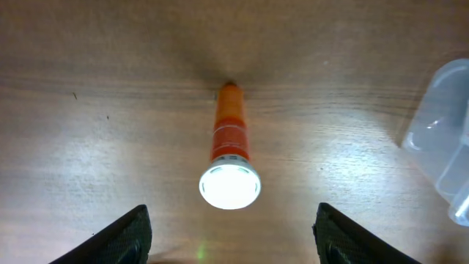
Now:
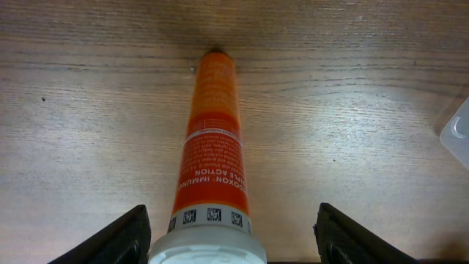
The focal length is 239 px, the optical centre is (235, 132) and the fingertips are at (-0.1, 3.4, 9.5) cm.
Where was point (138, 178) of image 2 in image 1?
[166, 182]
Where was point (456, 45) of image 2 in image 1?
[395, 80]
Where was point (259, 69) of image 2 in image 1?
[260, 96]
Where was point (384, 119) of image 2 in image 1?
[356, 135]
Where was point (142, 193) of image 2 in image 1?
[167, 196]
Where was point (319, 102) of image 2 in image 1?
[305, 120]
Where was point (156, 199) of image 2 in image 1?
[178, 201]
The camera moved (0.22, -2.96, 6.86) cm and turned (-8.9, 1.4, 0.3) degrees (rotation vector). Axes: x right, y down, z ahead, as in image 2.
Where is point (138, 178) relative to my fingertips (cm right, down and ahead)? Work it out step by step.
Match in image 1: (166, 182)
Lens distortion: small
Without the rotation = (166, 182) rotated by (8.9, -1.4, -0.3) degrees = (161, 145)
Parallax in y = 145 - 178 = -33 px
Pixels from centre = 145 - 132 = 13 px
Depth = (focal length * move down - pixels from centre * move ahead) / parallax = (239 * (-2.96) - 13 * 6.86) / (-33) = (-707.44 - 89.18) / (-33) = -796.62 / (-33) = 24.1 cm
Right of the camera = (x - centre x) * depth / focal length = (138 - 235) * 24.1 / 239 = -9.8 cm
Down from the camera = (y - centre y) * depth / focal length = (178 - 132) * 24.1 / 239 = 4.6 cm
Offset = (right, down, depth) - fingertips = (-9.8, 4.6, 24.1) - (-0.1, 3.4, 9.5) = (-9.7, 1.2, 14.6) cm
Is that point where the fingertips would close? no
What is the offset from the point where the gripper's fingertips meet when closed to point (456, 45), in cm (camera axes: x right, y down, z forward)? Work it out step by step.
Match in image 1: (395, 80)
Lens distortion: small
Without the rotation = (395, 80) rotated by (8.9, -1.4, -0.3) degrees = (394, 40)
Parallax in x = 394 - 456 = -62 px
Pixels from centre = 394 - 235 = 159 px
Depth = (focal length * move right - pixels from centre * move ahead) / parallax = (239 * 0.22 - 159 * 6.86) / (-62) = (52.58 - 1090.74) / (-62) = -1038.16 / (-62) = 16.7 cm
Right of the camera: about 15.6 cm
Down from the camera: about -6.2 cm
Offset = (right, down, depth) - fingertips = (15.6, -6.2, 16.7) - (-0.1, 3.4, 9.5) = (15.7, -9.6, 7.2) cm
Is that point where the fingertips would close? no
